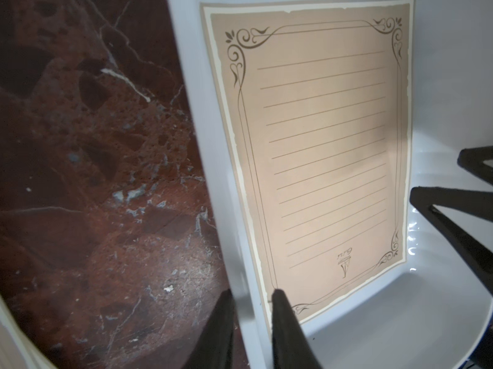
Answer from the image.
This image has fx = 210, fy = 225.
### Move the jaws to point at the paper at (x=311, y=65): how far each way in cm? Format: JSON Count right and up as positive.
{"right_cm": 4.4, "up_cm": 9.2}

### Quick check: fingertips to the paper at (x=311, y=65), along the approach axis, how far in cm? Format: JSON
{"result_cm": 11.5}

